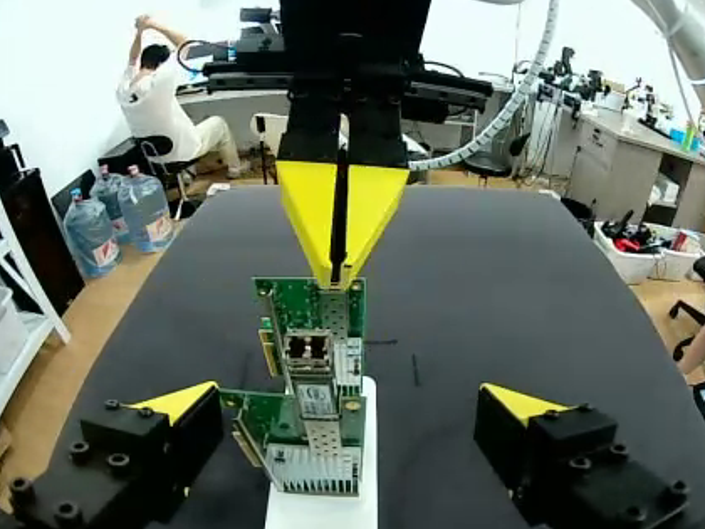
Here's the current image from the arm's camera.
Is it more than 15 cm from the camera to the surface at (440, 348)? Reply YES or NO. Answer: YES
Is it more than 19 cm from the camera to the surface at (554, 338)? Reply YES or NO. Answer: YES
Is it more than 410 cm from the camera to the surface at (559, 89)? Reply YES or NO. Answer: NO
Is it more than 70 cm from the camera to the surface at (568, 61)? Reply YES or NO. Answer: YES
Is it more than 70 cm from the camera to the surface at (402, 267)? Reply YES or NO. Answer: NO
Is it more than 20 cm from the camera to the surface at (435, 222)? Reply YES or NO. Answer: YES
